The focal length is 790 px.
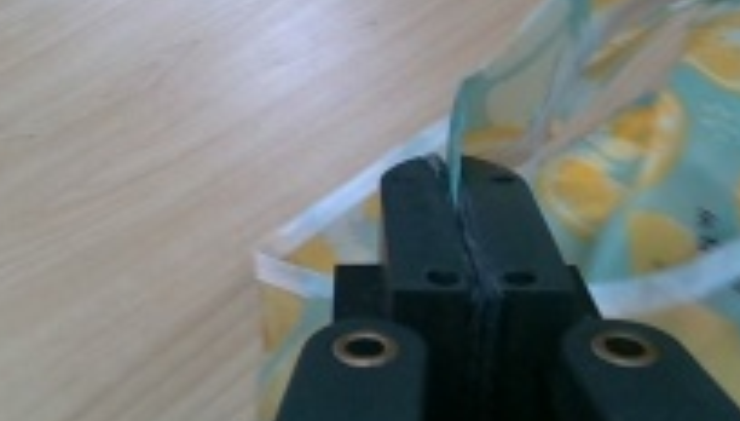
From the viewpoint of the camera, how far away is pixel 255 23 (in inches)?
17.02

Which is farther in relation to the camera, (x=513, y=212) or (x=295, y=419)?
(x=513, y=212)

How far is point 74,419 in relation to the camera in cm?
28.2

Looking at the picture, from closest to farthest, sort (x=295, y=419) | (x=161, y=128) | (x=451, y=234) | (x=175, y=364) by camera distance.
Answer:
1. (x=295, y=419)
2. (x=451, y=234)
3. (x=175, y=364)
4. (x=161, y=128)

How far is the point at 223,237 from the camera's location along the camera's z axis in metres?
0.33

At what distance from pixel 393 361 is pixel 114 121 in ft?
1.14

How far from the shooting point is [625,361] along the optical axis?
70 mm

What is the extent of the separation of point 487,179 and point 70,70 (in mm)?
366

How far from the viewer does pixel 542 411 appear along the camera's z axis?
0.267 ft

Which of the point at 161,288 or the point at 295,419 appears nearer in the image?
the point at 295,419

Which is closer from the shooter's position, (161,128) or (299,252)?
(299,252)

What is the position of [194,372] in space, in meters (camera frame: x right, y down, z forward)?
(-0.064, 0.059, 0.290)

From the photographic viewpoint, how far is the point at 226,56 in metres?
0.41

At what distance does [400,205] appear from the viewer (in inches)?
3.89

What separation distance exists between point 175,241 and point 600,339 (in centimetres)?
27.9

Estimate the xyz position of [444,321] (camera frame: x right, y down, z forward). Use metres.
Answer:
(0.008, 0.011, 0.081)

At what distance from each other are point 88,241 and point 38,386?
0.07 meters

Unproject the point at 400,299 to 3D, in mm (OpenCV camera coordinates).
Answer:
(3, 9, 80)

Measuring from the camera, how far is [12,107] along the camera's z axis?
40.1cm

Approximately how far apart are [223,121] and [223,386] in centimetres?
14.3

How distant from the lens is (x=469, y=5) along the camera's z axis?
0.42 meters

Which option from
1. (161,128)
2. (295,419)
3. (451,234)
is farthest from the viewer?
(161,128)
